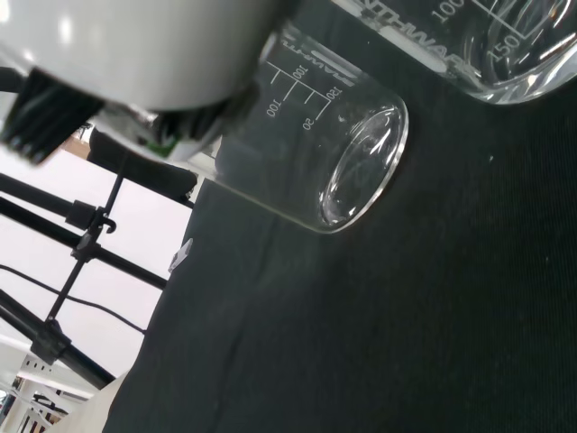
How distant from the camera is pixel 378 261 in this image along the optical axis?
175mm

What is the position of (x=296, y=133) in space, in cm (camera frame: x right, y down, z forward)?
(0.2, -3.7, 23.8)

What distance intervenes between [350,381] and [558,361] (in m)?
0.069

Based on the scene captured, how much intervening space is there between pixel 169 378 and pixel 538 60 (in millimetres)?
279

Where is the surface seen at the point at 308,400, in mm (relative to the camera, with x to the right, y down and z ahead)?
(6, 58, 175)

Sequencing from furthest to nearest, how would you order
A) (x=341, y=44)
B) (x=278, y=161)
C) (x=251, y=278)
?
(x=341, y=44), (x=251, y=278), (x=278, y=161)

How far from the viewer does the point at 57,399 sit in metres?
2.905

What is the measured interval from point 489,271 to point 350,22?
24.6 centimetres

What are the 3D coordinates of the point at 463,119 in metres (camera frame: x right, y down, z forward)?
(0.052, -0.030, 0.168)

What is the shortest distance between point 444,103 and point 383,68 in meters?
0.074

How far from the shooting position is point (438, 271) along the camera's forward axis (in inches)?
5.69

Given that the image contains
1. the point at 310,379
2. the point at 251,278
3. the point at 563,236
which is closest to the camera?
the point at 563,236

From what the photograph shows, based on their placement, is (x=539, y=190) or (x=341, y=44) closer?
(x=539, y=190)

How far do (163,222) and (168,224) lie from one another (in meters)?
0.020

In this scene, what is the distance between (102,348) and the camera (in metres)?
1.680

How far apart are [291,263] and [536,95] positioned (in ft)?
0.429

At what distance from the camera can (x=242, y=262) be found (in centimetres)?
31.2

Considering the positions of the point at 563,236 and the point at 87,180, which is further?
the point at 87,180

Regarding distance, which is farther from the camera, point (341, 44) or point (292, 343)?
point (341, 44)

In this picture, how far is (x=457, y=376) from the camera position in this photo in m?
0.122

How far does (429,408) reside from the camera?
12.6 cm

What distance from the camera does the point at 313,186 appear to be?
23.6 centimetres

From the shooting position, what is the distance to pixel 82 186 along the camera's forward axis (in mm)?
2203
